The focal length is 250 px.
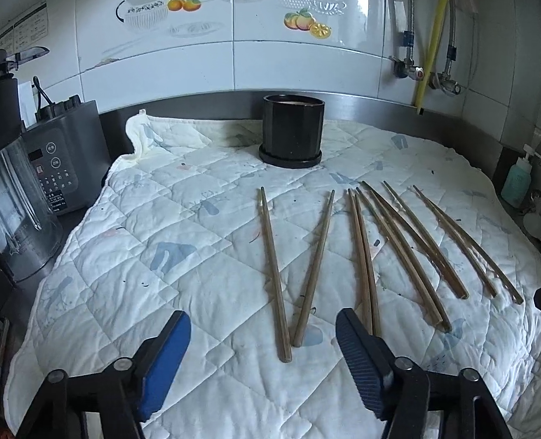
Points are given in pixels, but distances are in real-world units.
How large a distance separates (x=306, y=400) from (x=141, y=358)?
12.6 centimetres

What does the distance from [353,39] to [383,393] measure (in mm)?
607

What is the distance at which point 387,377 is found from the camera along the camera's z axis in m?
0.060

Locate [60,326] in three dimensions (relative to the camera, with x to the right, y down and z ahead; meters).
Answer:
(-0.200, 0.095, 0.162)

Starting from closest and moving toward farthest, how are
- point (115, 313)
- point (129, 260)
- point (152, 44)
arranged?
point (115, 313)
point (129, 260)
point (152, 44)

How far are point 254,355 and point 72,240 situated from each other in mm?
278

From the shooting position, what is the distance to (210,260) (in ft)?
0.800

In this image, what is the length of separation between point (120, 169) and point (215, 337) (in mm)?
392

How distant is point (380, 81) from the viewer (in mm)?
500

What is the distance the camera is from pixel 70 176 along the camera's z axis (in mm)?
292

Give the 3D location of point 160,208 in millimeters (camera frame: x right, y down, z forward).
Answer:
(-147, -17, 316)

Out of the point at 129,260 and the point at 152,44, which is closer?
the point at 129,260

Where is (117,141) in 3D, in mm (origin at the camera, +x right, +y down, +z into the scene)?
(-309, -168, 432)

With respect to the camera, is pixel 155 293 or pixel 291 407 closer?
pixel 291 407

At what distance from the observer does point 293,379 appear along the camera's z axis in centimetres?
15.2

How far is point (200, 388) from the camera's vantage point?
5.62 inches

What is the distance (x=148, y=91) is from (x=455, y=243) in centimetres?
60.1

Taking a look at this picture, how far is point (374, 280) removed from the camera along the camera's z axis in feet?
0.734

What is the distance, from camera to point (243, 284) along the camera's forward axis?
0.729 ft

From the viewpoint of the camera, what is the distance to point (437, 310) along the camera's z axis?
19.4 centimetres

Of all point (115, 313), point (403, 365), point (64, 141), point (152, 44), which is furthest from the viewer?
point (152, 44)

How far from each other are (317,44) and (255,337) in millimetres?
546

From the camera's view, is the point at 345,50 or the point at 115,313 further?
the point at 345,50
